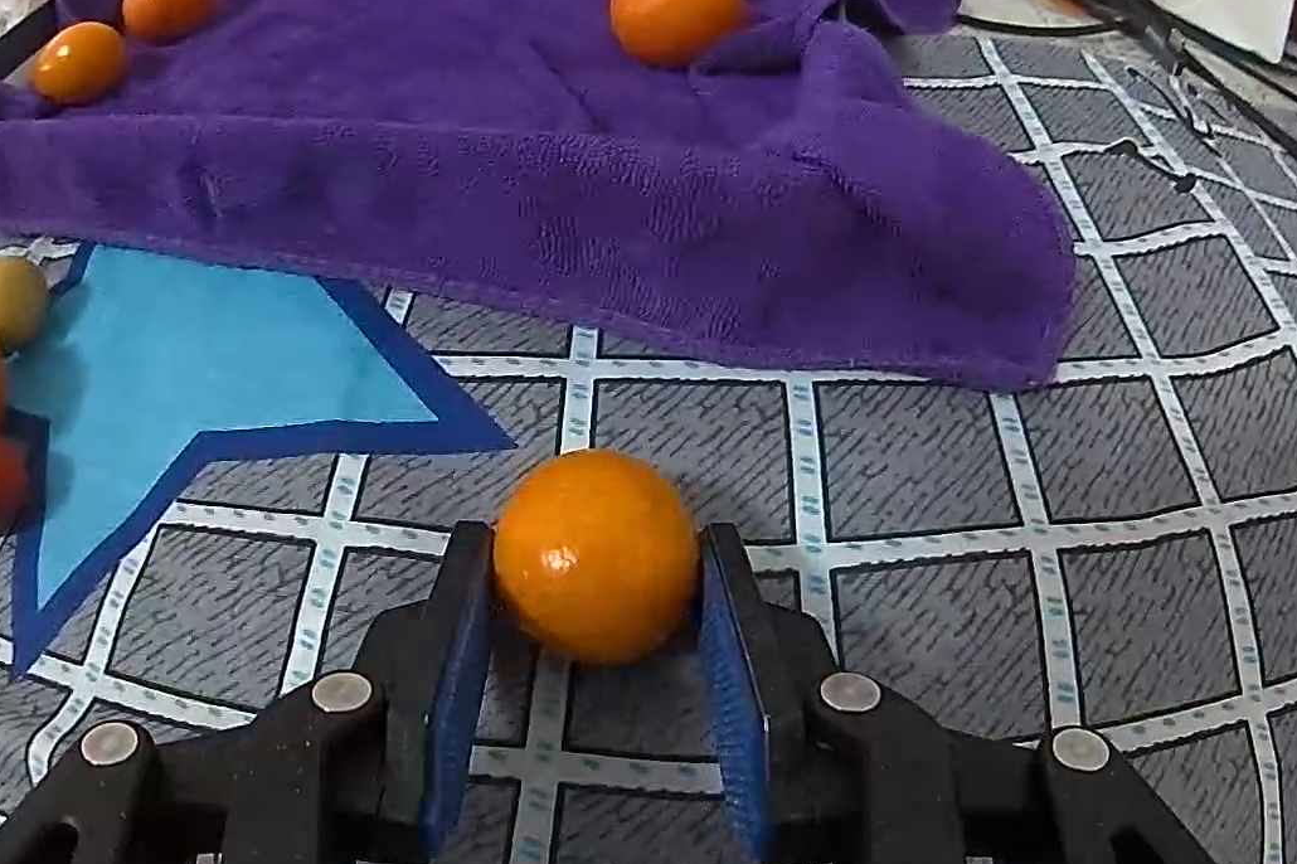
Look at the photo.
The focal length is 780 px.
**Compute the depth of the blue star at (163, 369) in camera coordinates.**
Depth: 16.0 cm.

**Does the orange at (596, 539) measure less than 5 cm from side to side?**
Yes.

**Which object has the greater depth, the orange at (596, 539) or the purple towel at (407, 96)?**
That's the purple towel.

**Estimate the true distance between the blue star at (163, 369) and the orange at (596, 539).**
Looks like 11.7 cm.

